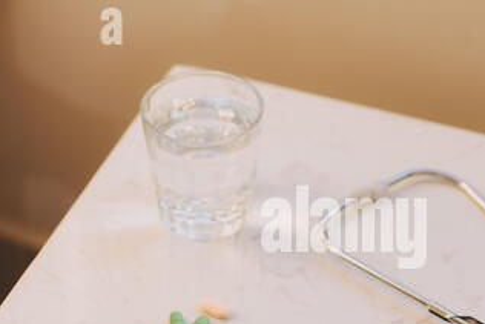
- Which has more distance from the camera: the glass of water @ column 203, row 151 or pixel column 375, row 54?
- Pixel column 375, row 54.
- i need the depth for pixel column 284, row 295
- 79.5 cm.
- How far is pixel column 289, row 272 from where the picture was taken?
- 81.2 cm.
- What's the distance from my viewpoint to pixel column 237, row 254?
- 82.2 cm.
